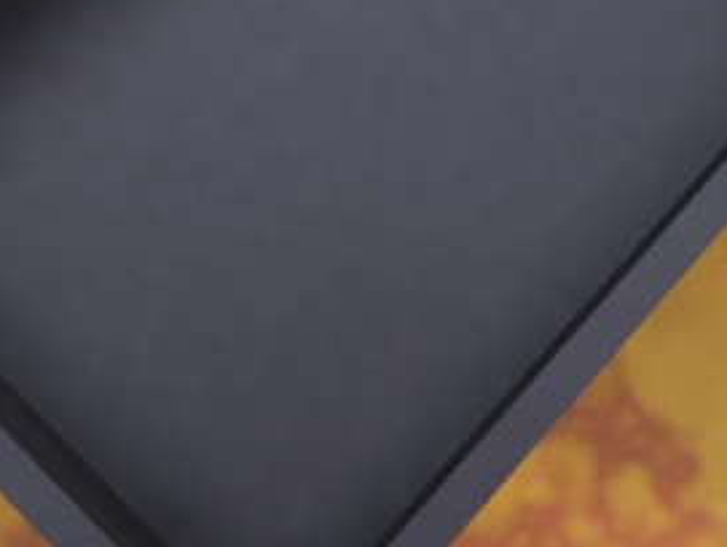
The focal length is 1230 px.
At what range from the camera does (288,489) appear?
0.22m

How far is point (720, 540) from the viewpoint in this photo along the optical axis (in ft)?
0.73

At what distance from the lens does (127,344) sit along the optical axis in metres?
0.23

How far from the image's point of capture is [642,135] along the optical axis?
0.23m

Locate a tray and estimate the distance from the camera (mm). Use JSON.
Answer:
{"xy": [355, 46], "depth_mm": 235}

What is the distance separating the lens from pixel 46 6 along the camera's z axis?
23.6 centimetres
